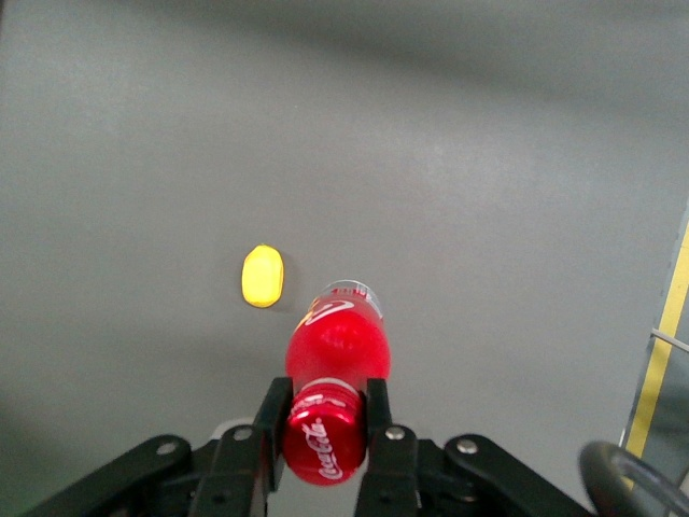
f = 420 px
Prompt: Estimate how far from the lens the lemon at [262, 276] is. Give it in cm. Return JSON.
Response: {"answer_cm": 52.2}

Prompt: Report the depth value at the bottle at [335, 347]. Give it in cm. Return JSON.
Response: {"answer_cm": 16.9}

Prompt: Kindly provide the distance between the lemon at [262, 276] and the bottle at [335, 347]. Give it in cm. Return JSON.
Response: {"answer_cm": 36.9}

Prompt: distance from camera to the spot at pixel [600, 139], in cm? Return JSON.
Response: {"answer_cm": 54.5}

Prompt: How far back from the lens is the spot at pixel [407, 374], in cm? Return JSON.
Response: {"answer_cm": 57.0}

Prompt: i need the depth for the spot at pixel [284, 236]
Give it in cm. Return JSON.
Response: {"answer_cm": 56.0}

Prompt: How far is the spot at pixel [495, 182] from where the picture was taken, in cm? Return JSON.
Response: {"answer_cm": 55.1}

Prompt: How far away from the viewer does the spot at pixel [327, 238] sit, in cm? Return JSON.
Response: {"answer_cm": 55.9}

